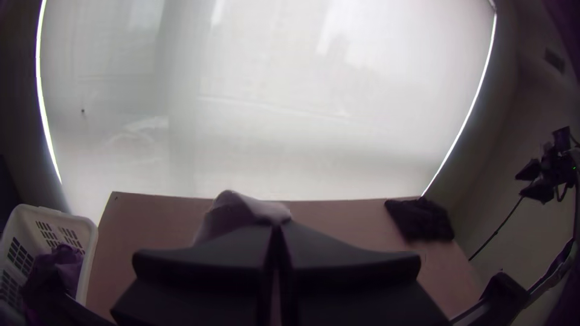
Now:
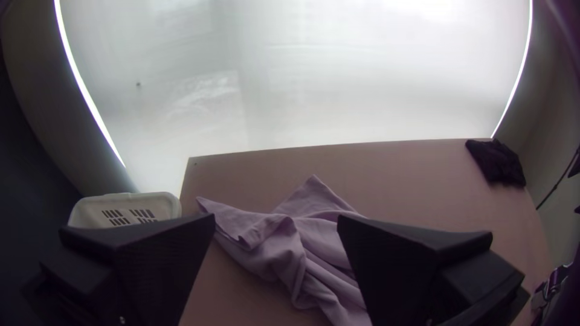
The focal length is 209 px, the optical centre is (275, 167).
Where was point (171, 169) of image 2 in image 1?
[100, 197]
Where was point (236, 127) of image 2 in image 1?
[160, 169]
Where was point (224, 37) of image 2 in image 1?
[160, 83]
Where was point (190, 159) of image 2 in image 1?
[113, 192]
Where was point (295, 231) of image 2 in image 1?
hidden
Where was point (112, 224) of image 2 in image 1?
[43, 236]
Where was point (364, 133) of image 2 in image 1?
[281, 189]
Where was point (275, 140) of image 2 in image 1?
[194, 187]
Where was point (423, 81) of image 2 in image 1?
[347, 142]
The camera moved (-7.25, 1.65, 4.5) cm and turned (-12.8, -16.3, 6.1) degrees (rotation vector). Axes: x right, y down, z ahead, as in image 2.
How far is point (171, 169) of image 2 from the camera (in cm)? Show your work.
Same point in image 1: (100, 197)
Lens distortion: too large to triangulate
Depth ≈ 70.5 cm
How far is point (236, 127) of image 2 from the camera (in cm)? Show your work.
Same point in image 1: (160, 169)
Lens distortion: too large to triangulate
Depth ≈ 60.1 cm
